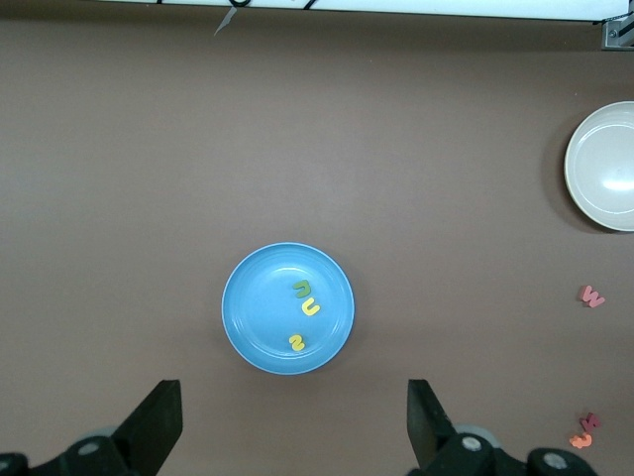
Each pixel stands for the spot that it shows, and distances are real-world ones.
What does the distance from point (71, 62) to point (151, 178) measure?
0.22 metres

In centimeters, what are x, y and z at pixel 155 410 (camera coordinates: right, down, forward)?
(-5.5, 5.5, 12.6)

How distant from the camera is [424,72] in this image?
601mm

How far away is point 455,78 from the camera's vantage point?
1.973 ft

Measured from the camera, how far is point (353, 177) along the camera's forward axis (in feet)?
1.97

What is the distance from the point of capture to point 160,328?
1.958 feet

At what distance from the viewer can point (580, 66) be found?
23.73 inches

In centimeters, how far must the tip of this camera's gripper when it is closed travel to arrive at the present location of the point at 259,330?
44.1

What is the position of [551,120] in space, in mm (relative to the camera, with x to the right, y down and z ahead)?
(365, -192, 602)

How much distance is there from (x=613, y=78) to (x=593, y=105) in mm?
52

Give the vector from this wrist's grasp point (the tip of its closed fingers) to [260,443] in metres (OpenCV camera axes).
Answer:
(-0.084, 0.253, 0.433)

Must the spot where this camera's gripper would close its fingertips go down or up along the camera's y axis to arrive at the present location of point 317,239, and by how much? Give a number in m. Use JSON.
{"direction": "up", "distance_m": 0.067}

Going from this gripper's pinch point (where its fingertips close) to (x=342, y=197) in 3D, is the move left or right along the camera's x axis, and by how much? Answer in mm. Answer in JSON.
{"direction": "right", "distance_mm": 45}

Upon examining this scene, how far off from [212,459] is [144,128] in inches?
20.82

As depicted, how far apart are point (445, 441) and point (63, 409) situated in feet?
2.24

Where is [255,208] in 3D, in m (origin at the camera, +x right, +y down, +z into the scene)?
(-0.101, -0.052, 0.598)

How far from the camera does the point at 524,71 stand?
0.60 m

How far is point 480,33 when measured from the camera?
1.977ft

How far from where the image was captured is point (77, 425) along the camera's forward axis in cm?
59.5

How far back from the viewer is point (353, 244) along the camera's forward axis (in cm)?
59.9

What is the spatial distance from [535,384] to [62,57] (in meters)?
0.90

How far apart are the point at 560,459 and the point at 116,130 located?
0.67m
